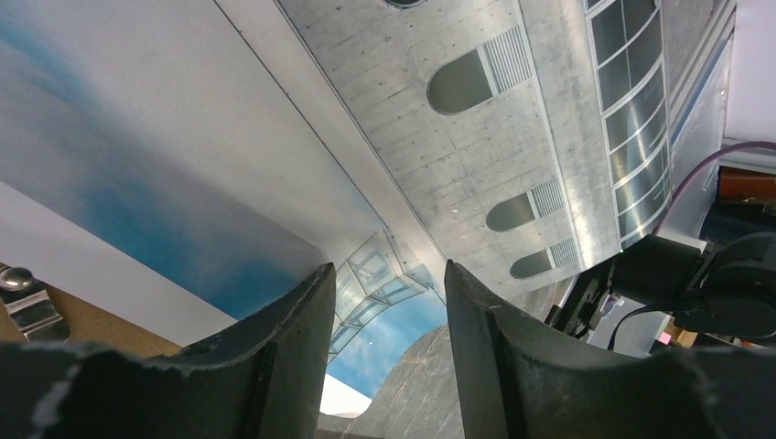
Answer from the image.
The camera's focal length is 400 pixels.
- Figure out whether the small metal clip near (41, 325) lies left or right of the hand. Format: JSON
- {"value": "left"}
